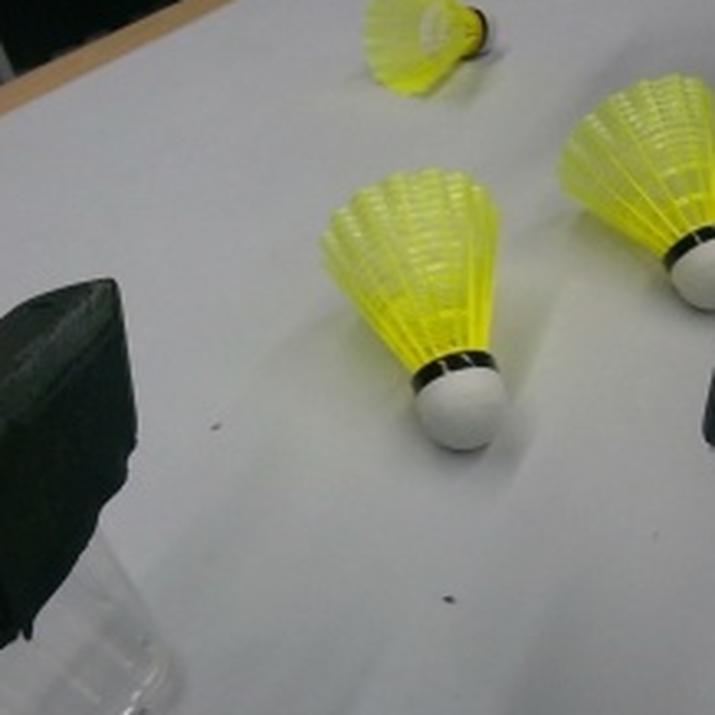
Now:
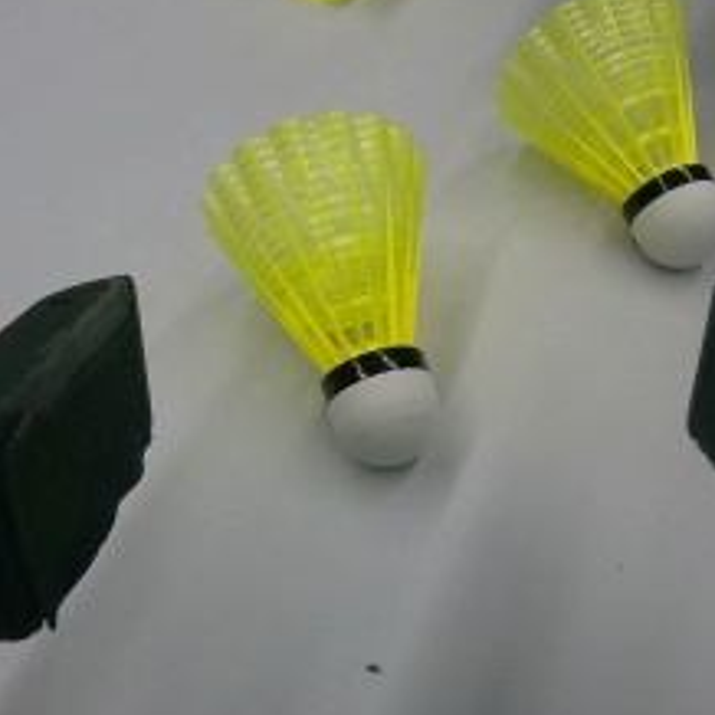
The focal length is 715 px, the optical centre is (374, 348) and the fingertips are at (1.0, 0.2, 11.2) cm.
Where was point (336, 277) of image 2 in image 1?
[428, 294]
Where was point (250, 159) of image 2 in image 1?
[364, 203]
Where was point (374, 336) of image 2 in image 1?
[456, 342]
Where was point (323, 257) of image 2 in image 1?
[418, 279]
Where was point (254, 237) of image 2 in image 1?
[363, 264]
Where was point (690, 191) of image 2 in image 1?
out of view
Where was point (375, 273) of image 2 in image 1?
[459, 294]
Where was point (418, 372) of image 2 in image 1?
[490, 372]
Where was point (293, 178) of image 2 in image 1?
[397, 218]
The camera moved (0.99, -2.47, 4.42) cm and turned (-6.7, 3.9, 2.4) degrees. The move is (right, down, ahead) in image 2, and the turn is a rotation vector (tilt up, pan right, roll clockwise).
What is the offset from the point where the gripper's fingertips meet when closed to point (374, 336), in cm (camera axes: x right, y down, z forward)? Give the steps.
In image 1: (456, 342)
Lens distortion: small
Without the rotation = (456, 342) rotated by (6.7, -3.9, -2.4) degrees = (405, 256)
Disparity in y = 256 - 336 = -80 px
Pixels from centre = 256 - 348 = -92 px
Depth = (focal length * move down - pixels from centre * move ahead) / disparity = (715 * (-2.47) - (-92) * 4.42) / (-80) = (-1766.05 - (-406.64)) / (-80) = -1359.41 / (-80) = 17.0 cm
Right of the camera = (x - centre x) * depth / focal length = (374 - 374) * 17.0 / 715 = 0.0 cm
Down from the camera = (y - centre y) * depth / focal length = (336 - 348) * 17.0 / 715 = -0.3 cm
From the fingertips = (right, down, depth) - fingertips = (0.0, -0.3, 17.0) - (1.0, 0.2, 11.2) = (-1.0, -0.5, 5.8) cm
Between the fingers? no
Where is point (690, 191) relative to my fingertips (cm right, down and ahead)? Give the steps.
In image 1: out of view, so can't triangulate
Depth by eye: about 20.0 cm
Right of the camera = (x - centre x) * depth / focal length = (690 - 374) * 20.0 / 715 = 8.8 cm
Down from the camera = (y - centre y) * depth / focal length = (191 - 348) * 20.0 / 715 = -4.4 cm
From the fingertips = (right, down, depth) - fingertips = (8.8, -4.4, 20.0) - (1.0, 0.2, 11.2) = (7.8, -4.6, 8.8) cm
Between the fingers? no
